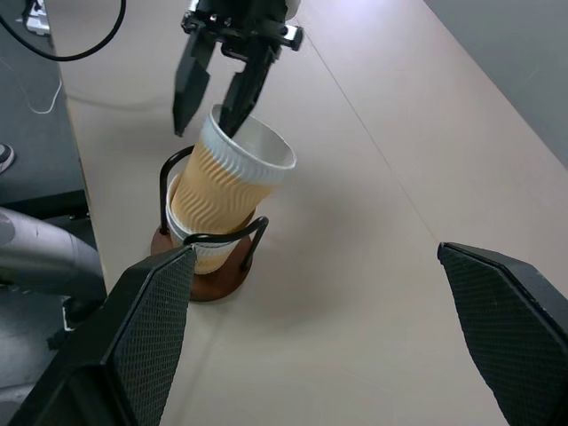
How much extra distance from the camera does the holder located at 218,285 have compared with point 475,269? Use inches. Number only. Answer: 10.3
Point 211,305 is how far from the camera? Use inches. Number only. Answer: 13.5
What's the range from the camera to the top paper cup located at 233,177? Use inches. Number only. Answer: 9.1
What's the depth to point 104,256? Use inches. Number only. Answer: 13.2
am i right that point 286,229 is further from camera than point 208,194 Answer: Yes
